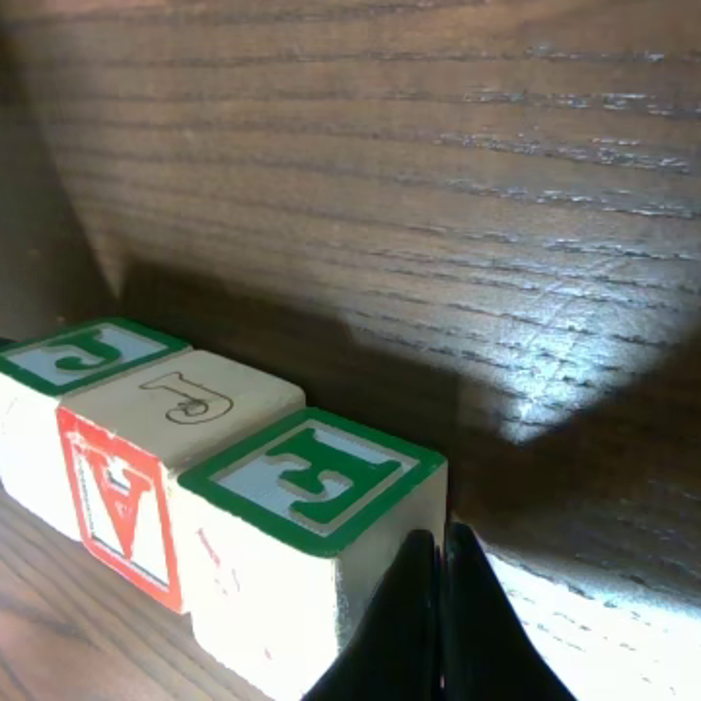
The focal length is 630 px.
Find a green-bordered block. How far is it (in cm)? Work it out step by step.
Pixel: (30, 372)
Opposite edges: (4, 485), (99, 320)
Apparent size = √((99 - 4)² + (485 - 320)²) = 190 px
True size ≈ 3.7 cm
Distance from the camera = focal length · true size / apparent size = 630 · 3.7 / 190 = 12.3 cm
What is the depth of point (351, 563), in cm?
8.1
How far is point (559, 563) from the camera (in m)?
0.095
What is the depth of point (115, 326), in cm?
13.3
